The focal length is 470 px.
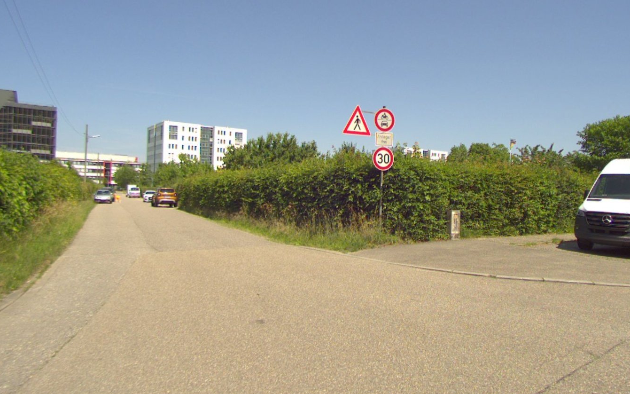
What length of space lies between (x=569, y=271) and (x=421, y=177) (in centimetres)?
497

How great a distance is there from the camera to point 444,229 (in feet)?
44.1

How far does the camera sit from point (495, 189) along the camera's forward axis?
48.7 feet

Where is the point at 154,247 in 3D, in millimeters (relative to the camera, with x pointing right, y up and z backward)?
(-4115, -1238, -12073)

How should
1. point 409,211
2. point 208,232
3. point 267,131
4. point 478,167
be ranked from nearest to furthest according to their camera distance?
point 409,211, point 478,167, point 208,232, point 267,131

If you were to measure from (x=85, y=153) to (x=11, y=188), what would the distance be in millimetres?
45175

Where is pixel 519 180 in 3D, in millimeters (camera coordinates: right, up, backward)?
(6740, 519, -15221)

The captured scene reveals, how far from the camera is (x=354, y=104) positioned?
1409 centimetres

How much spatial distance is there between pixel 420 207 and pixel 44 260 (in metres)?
8.81

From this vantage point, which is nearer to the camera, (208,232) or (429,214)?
(429,214)

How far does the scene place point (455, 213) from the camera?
529 inches

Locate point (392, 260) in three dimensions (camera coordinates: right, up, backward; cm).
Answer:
(156, -124, -943)

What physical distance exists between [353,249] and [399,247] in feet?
3.64

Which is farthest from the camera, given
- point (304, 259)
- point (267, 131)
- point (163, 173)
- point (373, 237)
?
point (163, 173)

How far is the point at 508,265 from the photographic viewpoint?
8968mm

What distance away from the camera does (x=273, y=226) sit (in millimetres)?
15892

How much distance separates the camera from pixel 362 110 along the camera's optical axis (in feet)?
39.3

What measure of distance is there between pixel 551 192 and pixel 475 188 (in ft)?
15.4

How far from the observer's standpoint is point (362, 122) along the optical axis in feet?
39.3

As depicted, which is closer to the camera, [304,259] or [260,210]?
[304,259]

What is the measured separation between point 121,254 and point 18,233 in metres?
2.01

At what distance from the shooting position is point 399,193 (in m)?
12.4

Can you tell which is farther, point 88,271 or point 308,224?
point 308,224
